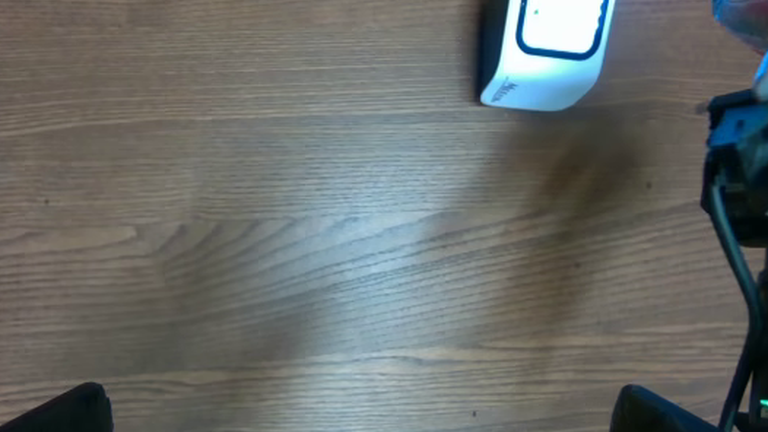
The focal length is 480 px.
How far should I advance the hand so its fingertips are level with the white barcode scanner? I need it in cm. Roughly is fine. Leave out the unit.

35

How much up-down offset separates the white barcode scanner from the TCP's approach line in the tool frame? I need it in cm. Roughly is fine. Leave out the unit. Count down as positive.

-7

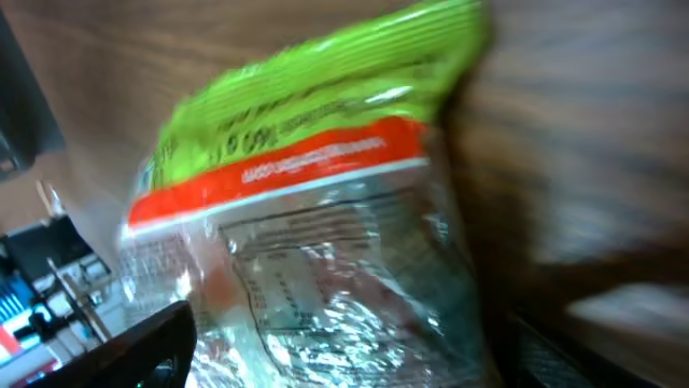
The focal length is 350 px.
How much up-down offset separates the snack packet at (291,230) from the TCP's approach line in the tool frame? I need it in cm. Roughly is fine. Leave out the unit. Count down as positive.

-3

